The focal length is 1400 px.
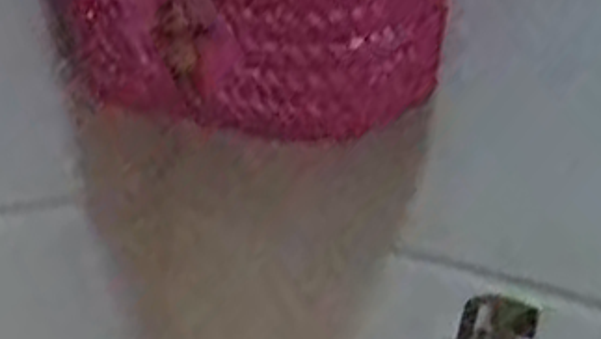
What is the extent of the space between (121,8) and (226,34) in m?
0.089

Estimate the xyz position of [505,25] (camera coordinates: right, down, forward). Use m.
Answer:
(0.135, -0.096, 0.951)

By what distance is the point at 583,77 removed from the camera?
866mm

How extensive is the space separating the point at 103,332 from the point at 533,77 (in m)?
0.374

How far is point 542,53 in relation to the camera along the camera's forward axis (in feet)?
2.990

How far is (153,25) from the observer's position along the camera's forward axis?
34.62 inches

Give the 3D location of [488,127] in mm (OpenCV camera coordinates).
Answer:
(131, -29, 997)

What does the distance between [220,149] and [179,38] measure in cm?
8.0

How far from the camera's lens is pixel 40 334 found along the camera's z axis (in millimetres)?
1084

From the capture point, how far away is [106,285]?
3.408ft

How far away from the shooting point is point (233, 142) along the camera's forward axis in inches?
35.10

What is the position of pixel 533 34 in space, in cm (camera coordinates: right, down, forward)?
(14.8, -8.6, 91.6)

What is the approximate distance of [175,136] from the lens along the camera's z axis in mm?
920

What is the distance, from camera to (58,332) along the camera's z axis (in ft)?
3.534

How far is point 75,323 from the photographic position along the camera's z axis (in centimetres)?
106.7

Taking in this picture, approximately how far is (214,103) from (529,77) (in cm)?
21.3
